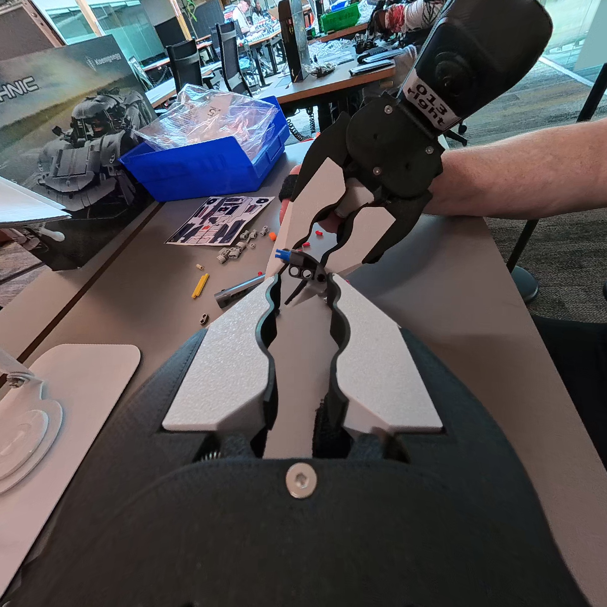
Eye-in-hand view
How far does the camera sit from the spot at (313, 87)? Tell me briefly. The camera is 133.1 cm from the spot at (313, 87).
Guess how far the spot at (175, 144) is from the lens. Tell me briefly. 51.1 cm, roughly.
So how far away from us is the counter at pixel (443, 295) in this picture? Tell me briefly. It's about 25.0 cm away.
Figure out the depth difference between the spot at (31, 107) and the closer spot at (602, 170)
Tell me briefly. Roughly 14.2 cm farther from the camera.
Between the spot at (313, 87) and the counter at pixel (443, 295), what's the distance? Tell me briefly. Approximately 156.2 cm.
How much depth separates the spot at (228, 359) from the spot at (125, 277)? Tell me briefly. Roughly 33.5 cm farther from the camera.
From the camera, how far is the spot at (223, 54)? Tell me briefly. 241.9 cm.
